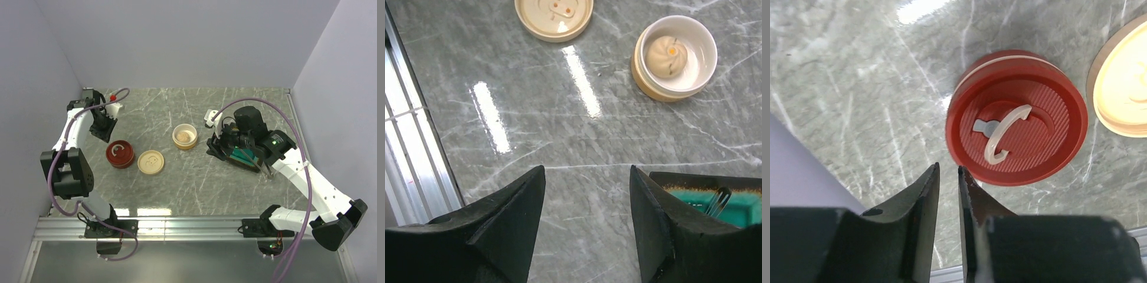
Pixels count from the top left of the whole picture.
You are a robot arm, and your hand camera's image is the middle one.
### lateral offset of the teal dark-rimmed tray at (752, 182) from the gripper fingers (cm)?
right 24.0 centimetres

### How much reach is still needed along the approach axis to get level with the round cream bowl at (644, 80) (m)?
0.220 metres

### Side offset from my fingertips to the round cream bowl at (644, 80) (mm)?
right 71 millimetres

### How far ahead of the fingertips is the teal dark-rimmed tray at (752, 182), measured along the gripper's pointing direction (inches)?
4.9 inches

